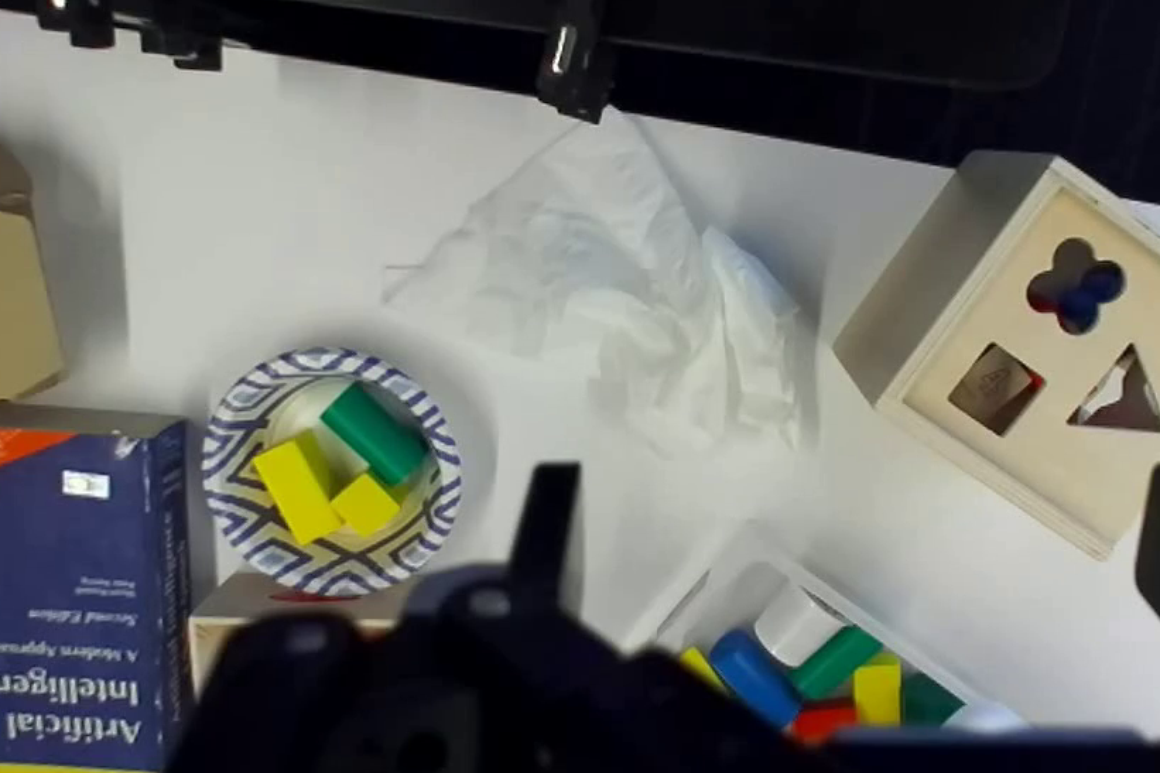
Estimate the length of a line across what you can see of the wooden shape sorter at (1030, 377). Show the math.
Physical size ≈ 13.7 cm
Endpoints: (963, 469), (1144, 223)
Size in the image = √((1144 − 963)² + (469 − 223)²) = 305 px
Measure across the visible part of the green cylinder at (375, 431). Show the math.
Physical size ≈ 6.5 cm
Endpoints: (338, 394), (418, 474)
Size in the image = √((418 − 338)² + (474 − 394)²) = 113 px
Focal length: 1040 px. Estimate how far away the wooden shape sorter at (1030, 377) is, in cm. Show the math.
Depth = focal length × physical size / size in the image = 1040 × 13.7 / 305 = 46.7 cm
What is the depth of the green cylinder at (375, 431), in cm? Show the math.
Depth = focal length × physical size / size in the image = 1040 × 6.5 / 113 = 59.8 cm
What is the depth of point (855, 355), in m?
0.558
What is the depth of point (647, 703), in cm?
9.1
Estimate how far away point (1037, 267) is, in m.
0.471
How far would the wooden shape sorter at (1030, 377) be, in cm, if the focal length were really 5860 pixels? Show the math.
Depth = focal length × physical size / size in the image = 5860 × 13.7 / 305 = 263.2 cm
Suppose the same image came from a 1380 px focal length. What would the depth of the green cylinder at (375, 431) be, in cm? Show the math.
Depth = focal length × physical size / size in the image = 1380 × 6.5 / 113 = 79.4 cm
